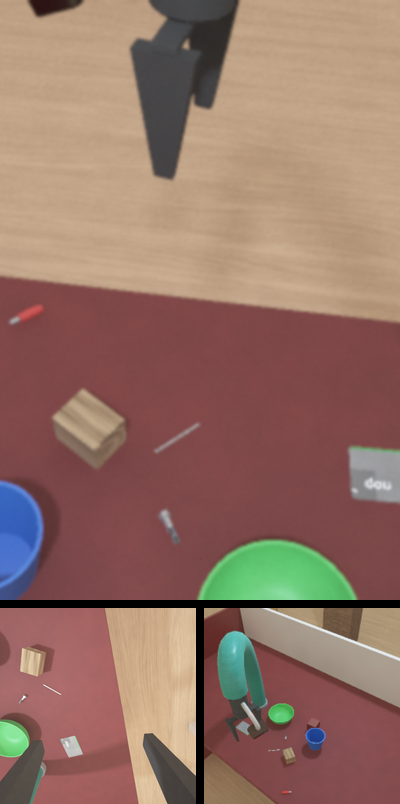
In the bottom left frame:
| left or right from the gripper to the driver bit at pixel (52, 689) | left |
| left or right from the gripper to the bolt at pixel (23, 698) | left |
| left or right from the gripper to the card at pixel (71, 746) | left |
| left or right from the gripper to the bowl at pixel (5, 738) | left |
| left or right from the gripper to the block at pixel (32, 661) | left |
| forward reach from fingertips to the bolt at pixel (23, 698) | 27.0 cm |
